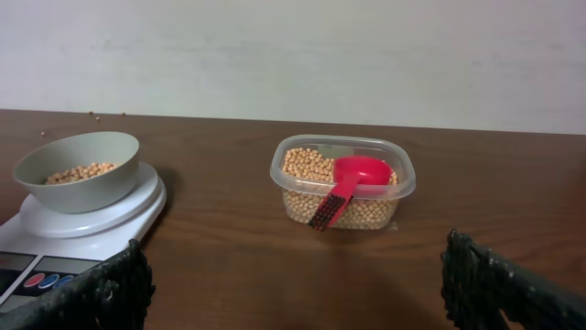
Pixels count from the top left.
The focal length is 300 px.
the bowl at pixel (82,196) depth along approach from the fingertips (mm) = 177
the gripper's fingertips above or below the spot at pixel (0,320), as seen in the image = above
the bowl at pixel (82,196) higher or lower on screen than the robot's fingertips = higher
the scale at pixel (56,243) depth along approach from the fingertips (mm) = 161
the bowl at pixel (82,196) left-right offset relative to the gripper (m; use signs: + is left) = +0.205
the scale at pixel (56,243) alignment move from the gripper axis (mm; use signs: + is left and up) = [+235, -124]
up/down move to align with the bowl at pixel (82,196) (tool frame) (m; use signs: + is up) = -0.079
